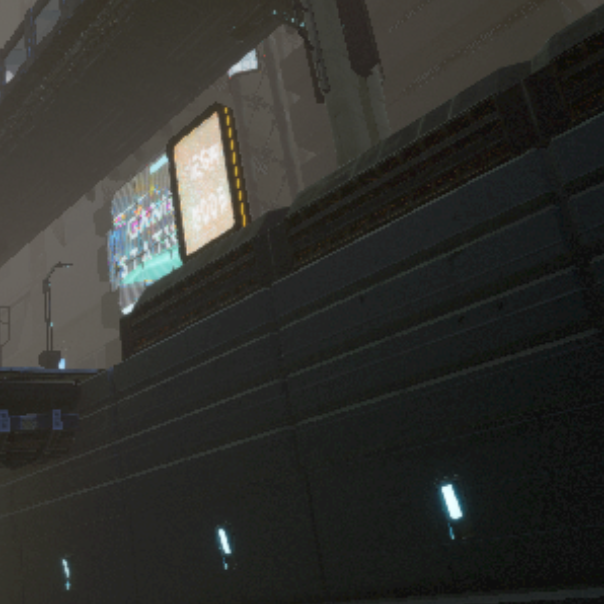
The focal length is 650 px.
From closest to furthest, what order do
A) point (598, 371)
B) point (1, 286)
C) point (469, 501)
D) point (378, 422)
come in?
point (598, 371) < point (469, 501) < point (378, 422) < point (1, 286)

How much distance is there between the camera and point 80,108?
24.5 metres

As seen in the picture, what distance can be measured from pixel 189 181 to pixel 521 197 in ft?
85.5

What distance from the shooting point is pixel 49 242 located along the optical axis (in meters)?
54.8

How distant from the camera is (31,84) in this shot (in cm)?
2389

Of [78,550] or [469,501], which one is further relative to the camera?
[78,550]

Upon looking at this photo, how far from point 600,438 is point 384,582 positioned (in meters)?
4.39

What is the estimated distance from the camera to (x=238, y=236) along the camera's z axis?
15235mm

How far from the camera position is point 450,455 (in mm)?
10080

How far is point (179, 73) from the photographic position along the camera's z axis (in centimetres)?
2358

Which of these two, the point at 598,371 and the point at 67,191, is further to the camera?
the point at 67,191

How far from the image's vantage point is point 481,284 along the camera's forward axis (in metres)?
9.76

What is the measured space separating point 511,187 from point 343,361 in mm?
4142

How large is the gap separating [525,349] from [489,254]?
1.52 meters

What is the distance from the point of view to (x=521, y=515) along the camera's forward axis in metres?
9.20

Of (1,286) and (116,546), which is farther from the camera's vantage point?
(1,286)

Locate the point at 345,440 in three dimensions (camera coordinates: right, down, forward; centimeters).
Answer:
(77, 240, 1129)

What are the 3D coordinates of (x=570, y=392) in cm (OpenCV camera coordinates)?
(364, 121, 867)

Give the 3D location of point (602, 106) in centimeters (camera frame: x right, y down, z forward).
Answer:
(435, -283, 916)

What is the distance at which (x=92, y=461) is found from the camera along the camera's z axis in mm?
17032

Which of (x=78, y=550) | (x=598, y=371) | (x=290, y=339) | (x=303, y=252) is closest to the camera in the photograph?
(x=598, y=371)

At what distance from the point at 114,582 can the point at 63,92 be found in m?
16.7

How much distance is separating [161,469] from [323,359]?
17.4 ft
